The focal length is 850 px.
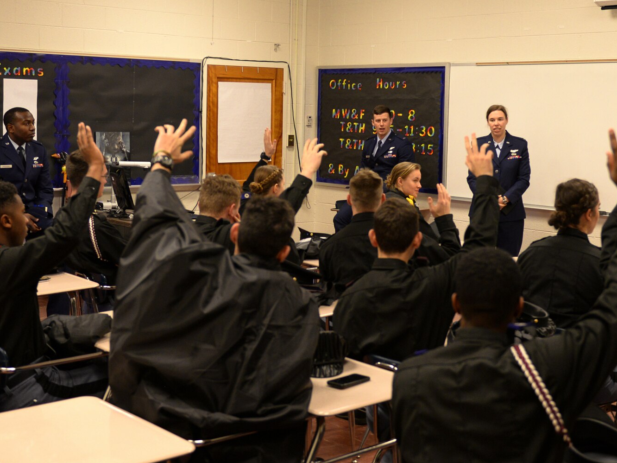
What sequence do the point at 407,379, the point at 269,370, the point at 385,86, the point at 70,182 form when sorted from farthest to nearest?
the point at 385,86 → the point at 70,182 → the point at 269,370 → the point at 407,379

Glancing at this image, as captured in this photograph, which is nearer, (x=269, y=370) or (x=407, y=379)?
(x=407, y=379)

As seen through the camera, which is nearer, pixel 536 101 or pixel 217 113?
pixel 536 101

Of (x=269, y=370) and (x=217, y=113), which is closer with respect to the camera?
(x=269, y=370)

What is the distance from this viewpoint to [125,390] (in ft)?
8.01

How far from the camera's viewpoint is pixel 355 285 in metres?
3.33

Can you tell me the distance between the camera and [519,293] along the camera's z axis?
1908mm

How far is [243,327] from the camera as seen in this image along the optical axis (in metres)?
2.34

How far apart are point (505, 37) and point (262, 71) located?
2.65m

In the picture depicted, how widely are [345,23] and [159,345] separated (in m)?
7.02

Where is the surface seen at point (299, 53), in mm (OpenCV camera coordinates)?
(-98, -1888, 9135)

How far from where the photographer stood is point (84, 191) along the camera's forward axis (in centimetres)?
325

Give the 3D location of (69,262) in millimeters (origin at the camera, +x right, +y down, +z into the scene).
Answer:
(-1468, 189, 5331)

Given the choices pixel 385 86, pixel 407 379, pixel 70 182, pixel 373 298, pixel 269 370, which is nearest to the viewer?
pixel 407 379

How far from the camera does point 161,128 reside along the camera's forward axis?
2.88 metres

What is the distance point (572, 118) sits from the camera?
691 centimetres

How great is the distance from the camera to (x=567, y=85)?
6936 mm

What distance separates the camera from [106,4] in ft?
25.4

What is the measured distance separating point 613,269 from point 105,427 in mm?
1325

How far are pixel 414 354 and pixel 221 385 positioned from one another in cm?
117

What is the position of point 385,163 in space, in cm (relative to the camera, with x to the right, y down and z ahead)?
(71, -62, 782)

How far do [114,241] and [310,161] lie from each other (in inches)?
67.4

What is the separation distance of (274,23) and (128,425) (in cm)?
716
